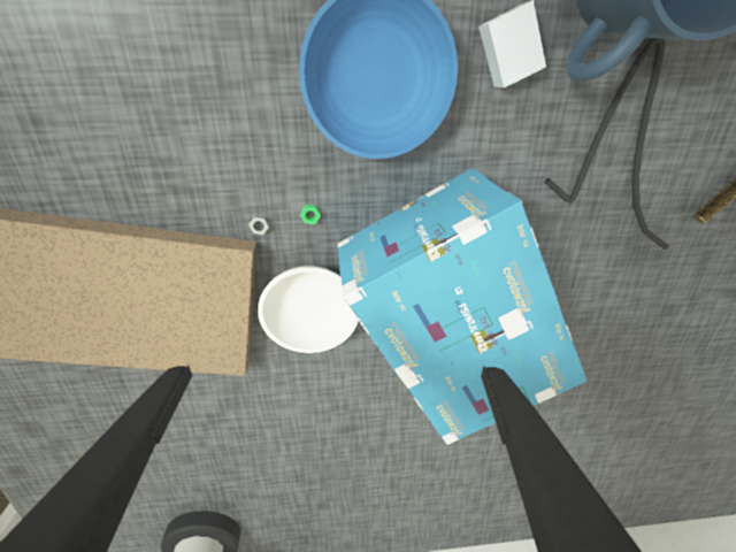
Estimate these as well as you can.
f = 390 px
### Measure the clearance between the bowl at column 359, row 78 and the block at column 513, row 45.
Approx. 27 mm.

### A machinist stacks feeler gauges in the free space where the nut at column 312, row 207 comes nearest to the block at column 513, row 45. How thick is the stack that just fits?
Approx. 156 mm.

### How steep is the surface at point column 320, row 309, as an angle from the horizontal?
Approx. 0°.

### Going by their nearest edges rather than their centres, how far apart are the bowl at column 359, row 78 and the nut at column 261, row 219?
Approx. 82 mm.

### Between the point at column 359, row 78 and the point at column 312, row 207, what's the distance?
Approx. 96 mm.

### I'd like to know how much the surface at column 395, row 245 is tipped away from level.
Approx. 90°.

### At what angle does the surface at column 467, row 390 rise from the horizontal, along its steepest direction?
Approx. 0°.

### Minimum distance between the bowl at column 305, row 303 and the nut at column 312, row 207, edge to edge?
Approx. 34 mm.

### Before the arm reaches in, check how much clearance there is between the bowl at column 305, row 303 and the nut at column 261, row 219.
Approx. 34 mm.

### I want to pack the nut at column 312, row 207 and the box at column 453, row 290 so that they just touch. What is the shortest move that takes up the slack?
Approx. 27 mm.

